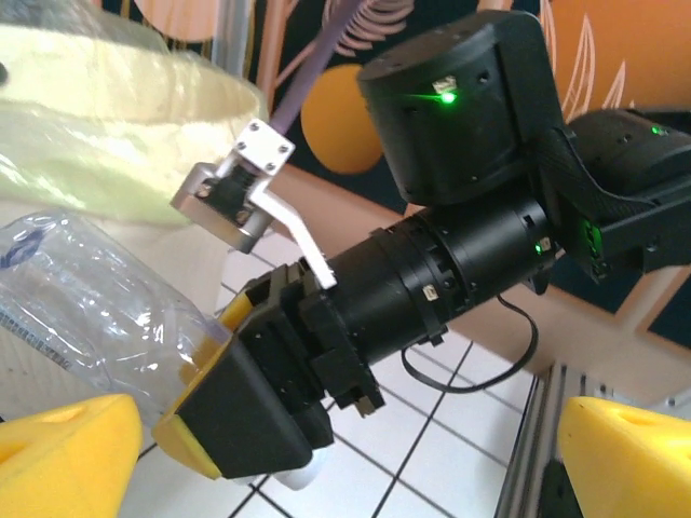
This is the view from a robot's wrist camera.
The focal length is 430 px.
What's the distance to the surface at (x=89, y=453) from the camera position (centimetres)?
That's 7.6cm.
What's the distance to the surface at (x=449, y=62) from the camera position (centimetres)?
That's 15.2cm.
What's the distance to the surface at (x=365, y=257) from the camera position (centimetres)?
That's 20.0cm.
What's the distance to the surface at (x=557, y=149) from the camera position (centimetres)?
That's 17.4cm.
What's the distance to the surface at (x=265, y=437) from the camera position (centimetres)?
That's 16.8cm.
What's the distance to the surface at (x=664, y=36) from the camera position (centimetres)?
That's 49.4cm.
